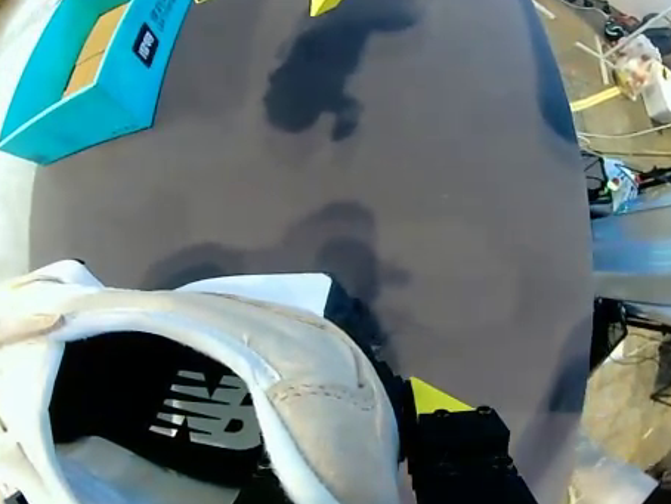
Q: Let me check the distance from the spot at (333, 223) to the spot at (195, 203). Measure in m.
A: 0.180m
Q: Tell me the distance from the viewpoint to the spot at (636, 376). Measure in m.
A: 1.058m
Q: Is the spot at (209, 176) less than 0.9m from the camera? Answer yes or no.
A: yes
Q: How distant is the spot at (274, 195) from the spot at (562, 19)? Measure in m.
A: 2.133m
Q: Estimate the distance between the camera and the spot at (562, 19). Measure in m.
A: 1.139m
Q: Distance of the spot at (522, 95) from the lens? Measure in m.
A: 0.362m
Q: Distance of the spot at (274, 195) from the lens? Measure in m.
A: 0.366m
